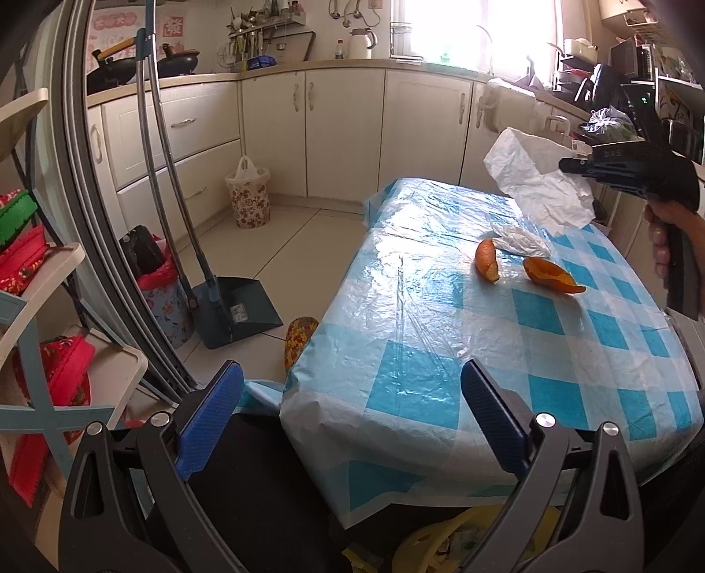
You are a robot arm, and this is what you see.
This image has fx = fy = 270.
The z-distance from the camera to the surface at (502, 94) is 69 centimetres.
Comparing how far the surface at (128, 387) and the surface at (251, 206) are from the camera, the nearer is the surface at (128, 387).
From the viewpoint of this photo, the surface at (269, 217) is 133 centimetres away.
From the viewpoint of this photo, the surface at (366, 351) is 18 centimetres away.
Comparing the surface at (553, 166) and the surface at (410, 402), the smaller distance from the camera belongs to the surface at (410, 402).
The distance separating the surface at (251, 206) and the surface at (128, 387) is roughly 110 centimetres.
